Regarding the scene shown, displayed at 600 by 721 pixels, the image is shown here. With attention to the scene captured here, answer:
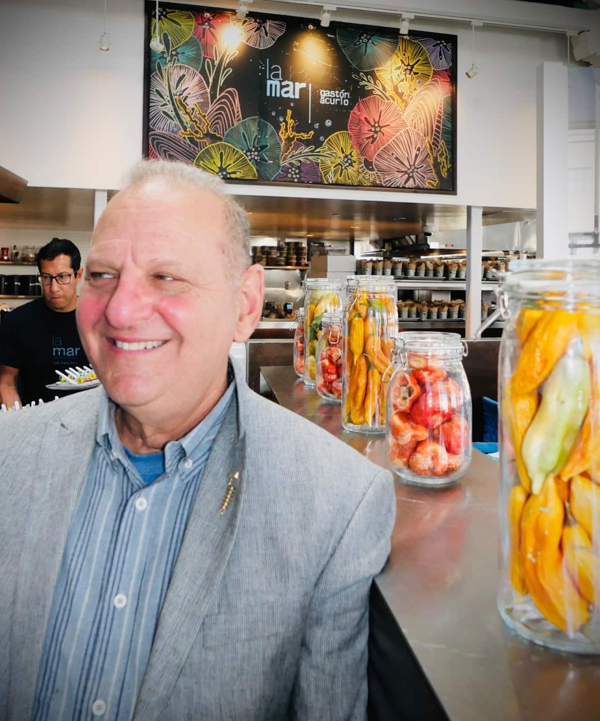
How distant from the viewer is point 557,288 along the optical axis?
1.97 feet

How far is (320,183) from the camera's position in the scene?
16.9 feet

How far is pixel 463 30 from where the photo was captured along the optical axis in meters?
5.47

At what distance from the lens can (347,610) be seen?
2.56 ft

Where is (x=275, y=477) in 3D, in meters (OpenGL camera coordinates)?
(-0.04, -0.17, -0.87)

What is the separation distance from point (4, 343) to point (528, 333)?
3.53 metres

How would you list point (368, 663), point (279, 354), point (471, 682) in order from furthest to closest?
point (279, 354)
point (368, 663)
point (471, 682)

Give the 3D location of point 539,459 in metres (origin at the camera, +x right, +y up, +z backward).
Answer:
(0.24, -0.10, -0.60)

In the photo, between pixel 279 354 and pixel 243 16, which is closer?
pixel 279 354

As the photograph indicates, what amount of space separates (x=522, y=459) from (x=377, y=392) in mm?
823

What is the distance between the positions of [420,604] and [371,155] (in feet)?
16.5

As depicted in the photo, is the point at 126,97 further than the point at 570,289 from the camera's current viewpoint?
Yes

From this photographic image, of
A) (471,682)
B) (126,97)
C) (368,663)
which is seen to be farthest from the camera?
(126,97)

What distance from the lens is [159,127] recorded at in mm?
4819

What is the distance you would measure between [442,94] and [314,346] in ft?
13.8

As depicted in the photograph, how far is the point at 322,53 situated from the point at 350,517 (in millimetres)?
5160

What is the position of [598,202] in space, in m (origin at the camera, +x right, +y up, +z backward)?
(1.86, 0.98, -3.76)

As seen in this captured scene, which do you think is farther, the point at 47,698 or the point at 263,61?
the point at 263,61

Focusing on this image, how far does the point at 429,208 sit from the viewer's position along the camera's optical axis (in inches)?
221

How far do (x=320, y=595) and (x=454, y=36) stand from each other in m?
5.84

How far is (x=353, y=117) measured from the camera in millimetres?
5201

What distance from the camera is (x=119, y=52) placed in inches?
188

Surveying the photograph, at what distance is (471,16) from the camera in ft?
16.9
